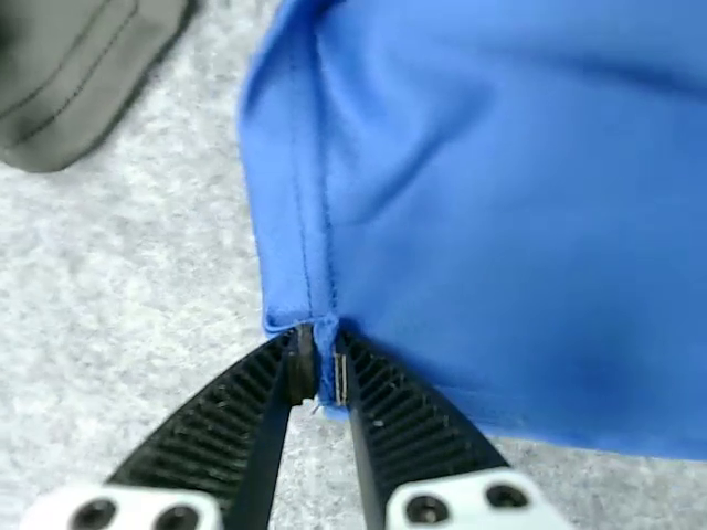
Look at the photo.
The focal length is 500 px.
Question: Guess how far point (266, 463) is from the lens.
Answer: 93 millimeters.

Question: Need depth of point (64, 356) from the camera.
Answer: 152 millimeters.

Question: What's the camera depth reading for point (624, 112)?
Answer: 114 millimeters.

